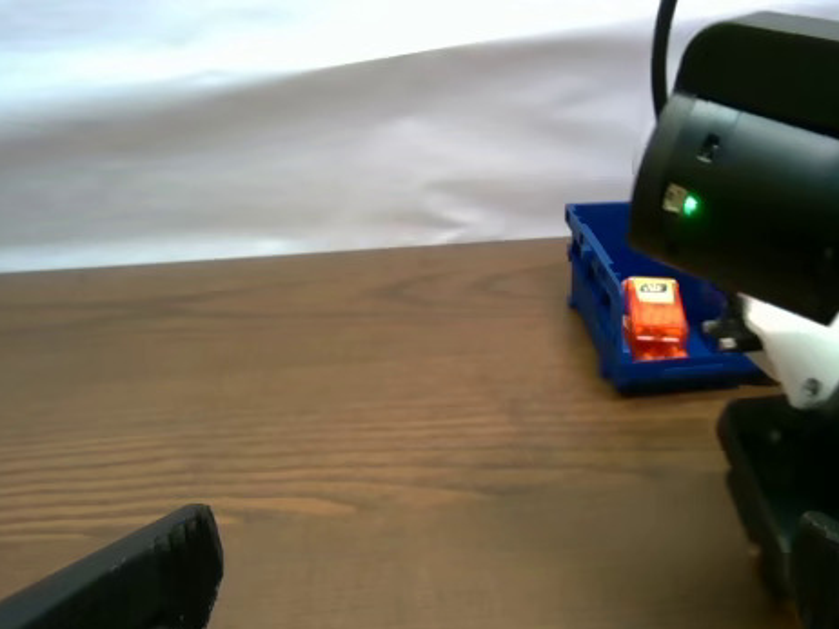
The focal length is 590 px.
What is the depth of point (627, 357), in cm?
37.2
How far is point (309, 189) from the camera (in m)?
0.587
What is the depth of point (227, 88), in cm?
53.4
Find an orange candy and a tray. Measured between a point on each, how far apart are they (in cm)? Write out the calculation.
Orange candy: pixel (654, 313), depth ≈ 40.8 cm
Tray: pixel (600, 289), depth ≈ 41.9 cm
Gap across the image ≈ 4.0 cm
Depth gap = 41.9 - 40.8 = 1.1 cm
Straight-line distance = √(gap across the image² + depth gap²) = √(4.0² + 1.1²) = 4.1 cm
